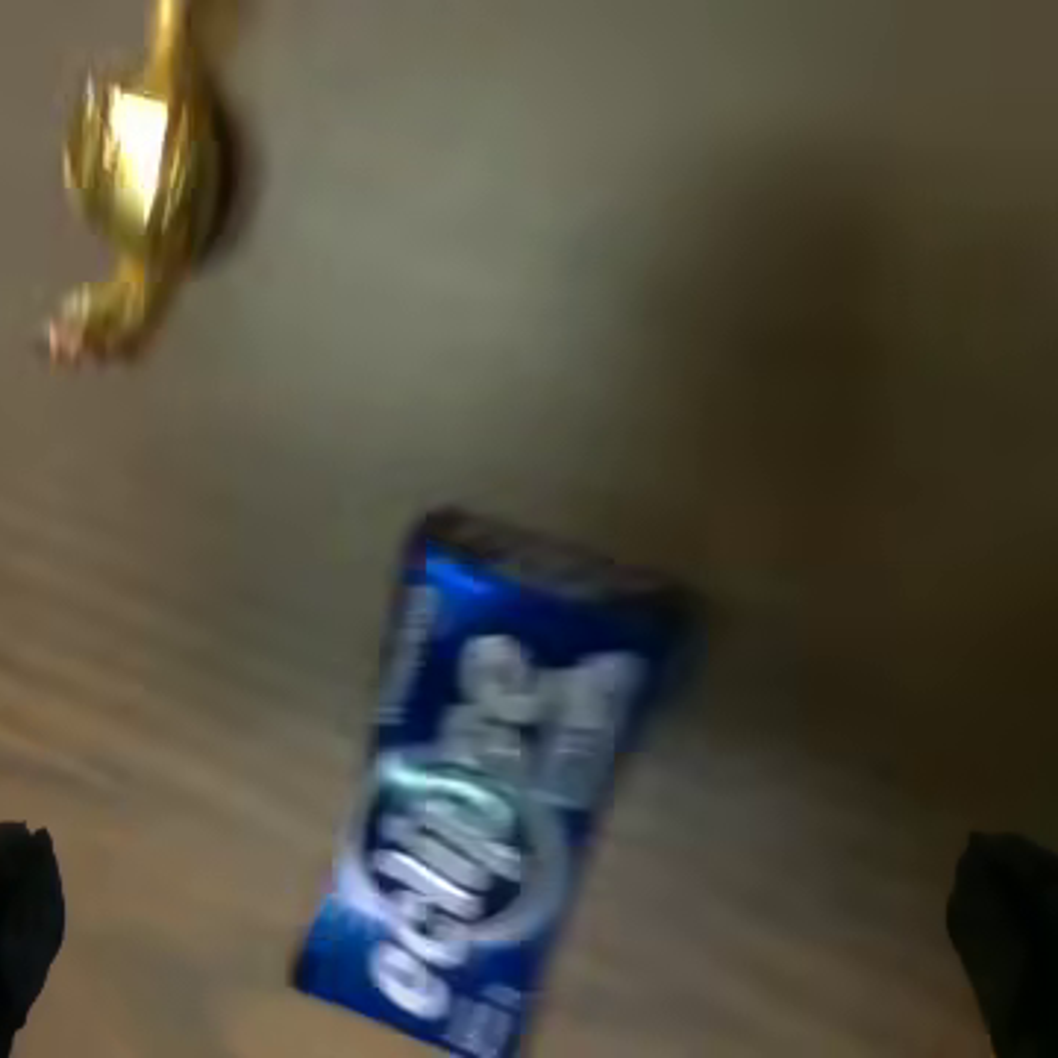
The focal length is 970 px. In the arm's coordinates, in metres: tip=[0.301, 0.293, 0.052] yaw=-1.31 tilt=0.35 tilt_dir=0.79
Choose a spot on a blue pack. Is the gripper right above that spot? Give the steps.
Blue pack: at (536, 633)
Where the gripper would land: (583, 667)
Offset right in the picture: about -0.008 m
Offset up in the picture: about 0.005 m
Picture right, in the arm's axes = (cos(yaw), sin(yaw)) = (cos(-1.31), sin(-1.31)) = (0.258, -0.966)
Picture up, in the arm's axes = (-sin(yaw), cos(yaw)) = (0.966, 0.258)
Move = offset right * picture right + offset up * picture up = -0.008 * (0.258, -0.966) + 0.005 * (0.966, 0.258) = (0.003, 0.009) m
New position = tip + move = (0.301, 0.293) + (0.003, 0.009) = (0.304, 0.302) m
Distance to move = sqrt(0.003^2 + 0.009^2) = 0.009 m
Lined up (within 0.02 m)? 0.009 < 0.02, so yes
